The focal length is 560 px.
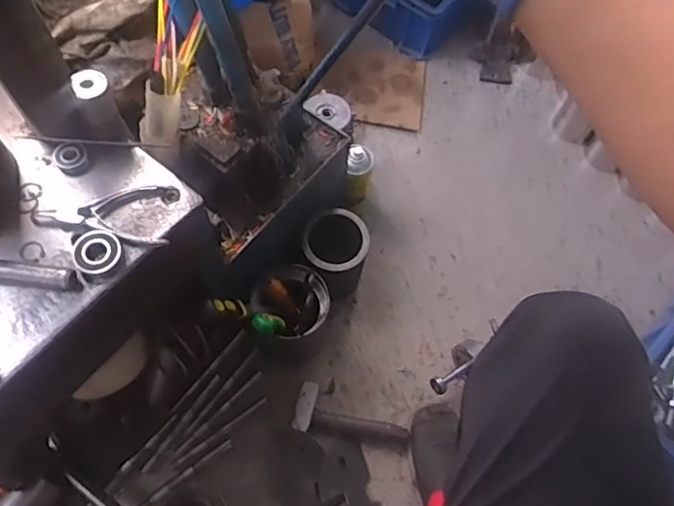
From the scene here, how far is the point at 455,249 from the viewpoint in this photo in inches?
43.05

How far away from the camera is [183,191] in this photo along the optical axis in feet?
2.007

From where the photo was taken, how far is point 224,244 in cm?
77.4

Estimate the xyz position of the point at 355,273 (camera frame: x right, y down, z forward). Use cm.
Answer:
(3.5, 3.8, 102.4)

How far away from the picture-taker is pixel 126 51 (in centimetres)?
75.8

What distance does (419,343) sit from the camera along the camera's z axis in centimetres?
100.8

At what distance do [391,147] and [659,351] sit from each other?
62.7cm

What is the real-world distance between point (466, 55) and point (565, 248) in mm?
509

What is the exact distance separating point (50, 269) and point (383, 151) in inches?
30.51

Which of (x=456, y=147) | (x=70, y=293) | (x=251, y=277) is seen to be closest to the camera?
(x=70, y=293)

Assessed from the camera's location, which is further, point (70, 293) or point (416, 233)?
point (416, 233)

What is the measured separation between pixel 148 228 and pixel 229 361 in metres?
0.419

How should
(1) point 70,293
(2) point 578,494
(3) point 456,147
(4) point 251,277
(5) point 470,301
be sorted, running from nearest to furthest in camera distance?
(2) point 578,494
(1) point 70,293
(4) point 251,277
(5) point 470,301
(3) point 456,147

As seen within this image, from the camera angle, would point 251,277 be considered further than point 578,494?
Yes

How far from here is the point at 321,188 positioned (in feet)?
3.010

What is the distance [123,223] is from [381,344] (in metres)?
0.551

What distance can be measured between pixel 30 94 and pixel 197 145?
0.221m

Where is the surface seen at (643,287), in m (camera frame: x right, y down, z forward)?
(0.567, 0.064, 1.038)

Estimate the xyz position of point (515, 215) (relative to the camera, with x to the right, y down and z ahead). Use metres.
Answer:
(0.360, -0.076, 1.130)

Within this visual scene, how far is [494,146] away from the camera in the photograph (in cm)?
122.5

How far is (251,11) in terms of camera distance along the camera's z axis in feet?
3.479

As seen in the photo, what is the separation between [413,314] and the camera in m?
1.030

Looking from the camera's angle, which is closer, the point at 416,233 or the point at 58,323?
the point at 58,323
